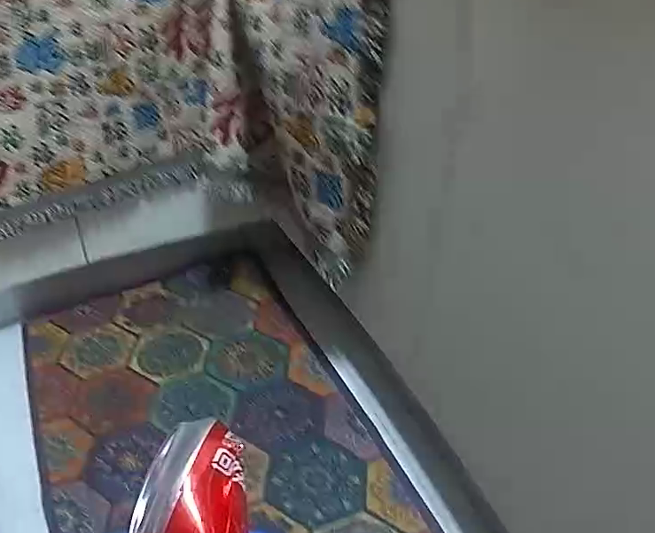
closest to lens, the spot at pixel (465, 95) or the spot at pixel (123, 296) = spot at pixel (465, 95)
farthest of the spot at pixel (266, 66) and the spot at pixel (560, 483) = spot at pixel (266, 66)
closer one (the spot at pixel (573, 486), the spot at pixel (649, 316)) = spot at pixel (649, 316)
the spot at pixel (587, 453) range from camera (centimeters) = 42
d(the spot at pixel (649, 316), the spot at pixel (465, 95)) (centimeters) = 25
